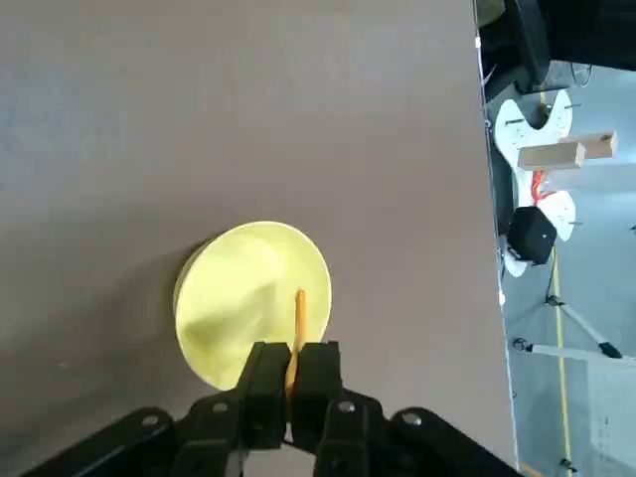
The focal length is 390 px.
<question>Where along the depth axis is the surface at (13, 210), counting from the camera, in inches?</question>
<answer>8.4 in</answer>
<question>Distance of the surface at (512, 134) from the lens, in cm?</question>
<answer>172.7 cm</answer>
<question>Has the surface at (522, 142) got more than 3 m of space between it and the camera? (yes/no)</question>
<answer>no</answer>
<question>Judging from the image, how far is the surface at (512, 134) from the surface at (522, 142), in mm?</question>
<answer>95 mm</answer>
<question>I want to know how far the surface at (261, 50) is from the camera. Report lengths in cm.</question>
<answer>29.5 cm</answer>
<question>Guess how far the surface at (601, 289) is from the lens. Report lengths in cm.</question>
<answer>283.5 cm</answer>
